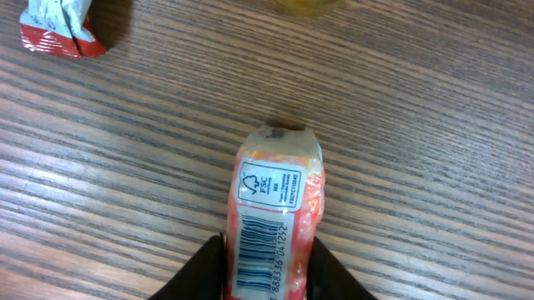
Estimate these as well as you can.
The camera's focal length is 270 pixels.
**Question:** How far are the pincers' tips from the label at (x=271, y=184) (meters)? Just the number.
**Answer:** 0.03

